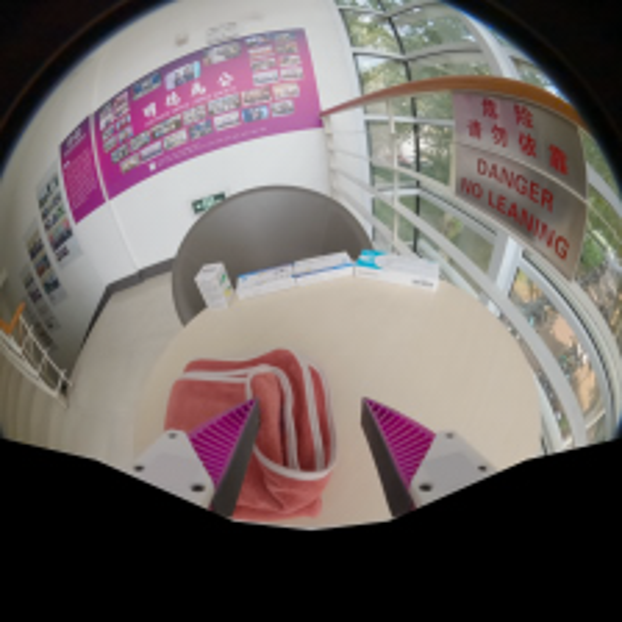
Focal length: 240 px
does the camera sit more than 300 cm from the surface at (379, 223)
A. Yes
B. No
B
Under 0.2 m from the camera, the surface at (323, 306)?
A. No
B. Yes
A
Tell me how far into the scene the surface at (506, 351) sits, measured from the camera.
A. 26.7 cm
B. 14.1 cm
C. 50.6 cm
A
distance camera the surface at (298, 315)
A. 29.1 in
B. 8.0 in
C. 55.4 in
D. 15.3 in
D
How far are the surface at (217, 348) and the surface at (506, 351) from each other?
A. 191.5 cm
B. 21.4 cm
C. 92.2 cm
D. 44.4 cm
D
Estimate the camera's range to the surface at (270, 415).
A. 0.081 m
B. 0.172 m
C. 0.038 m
B
